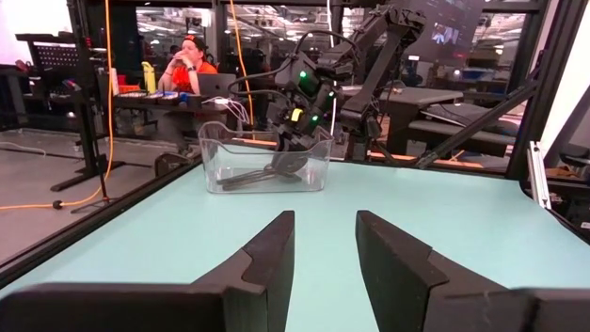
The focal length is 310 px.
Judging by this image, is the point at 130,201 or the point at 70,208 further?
the point at 70,208

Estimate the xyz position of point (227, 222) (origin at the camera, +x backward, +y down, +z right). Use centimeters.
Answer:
(-47.9, 8.9, -10.7)

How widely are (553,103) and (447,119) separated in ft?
1.339

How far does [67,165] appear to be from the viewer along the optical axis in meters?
3.118

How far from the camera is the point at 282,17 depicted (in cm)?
346.5

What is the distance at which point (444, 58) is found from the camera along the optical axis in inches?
47.57

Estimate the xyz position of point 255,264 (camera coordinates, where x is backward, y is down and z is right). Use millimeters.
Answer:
(-65, 21, -9)

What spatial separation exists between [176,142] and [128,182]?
56.8 centimetres

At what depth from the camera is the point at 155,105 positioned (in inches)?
92.01

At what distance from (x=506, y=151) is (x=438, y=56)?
18.22 inches

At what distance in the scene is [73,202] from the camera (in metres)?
2.394

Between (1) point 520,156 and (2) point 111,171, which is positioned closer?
(1) point 520,156

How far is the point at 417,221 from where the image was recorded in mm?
515

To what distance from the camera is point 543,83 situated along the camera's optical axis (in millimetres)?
627

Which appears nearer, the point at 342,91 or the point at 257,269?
the point at 257,269

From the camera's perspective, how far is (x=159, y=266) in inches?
14.48

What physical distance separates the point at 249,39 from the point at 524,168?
11.104 ft

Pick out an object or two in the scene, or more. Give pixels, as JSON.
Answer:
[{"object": "clear tray", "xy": [214, 151]}]
